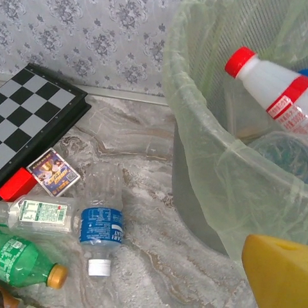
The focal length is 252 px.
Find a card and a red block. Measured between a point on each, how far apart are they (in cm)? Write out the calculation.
Card: pixel (54, 171), depth: about 44.7 cm
Red block: pixel (16, 185), depth: about 42.9 cm
Gap in the image plane: about 6.5 cm
Depth gap = 44.7 - 42.9 = 1.8 cm
Straight-line distance = sqrt(gap in the image plane^2 + depth gap^2) = sqrt(6.5^2 + 1.8^2) = 6.7 cm
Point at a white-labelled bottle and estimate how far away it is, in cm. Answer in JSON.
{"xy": [30, 215], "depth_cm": 36.7}
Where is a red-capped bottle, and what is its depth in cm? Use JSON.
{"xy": [283, 89], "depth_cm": 23.0}
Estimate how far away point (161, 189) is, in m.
0.430
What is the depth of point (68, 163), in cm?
45.3
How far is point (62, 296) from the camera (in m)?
0.363
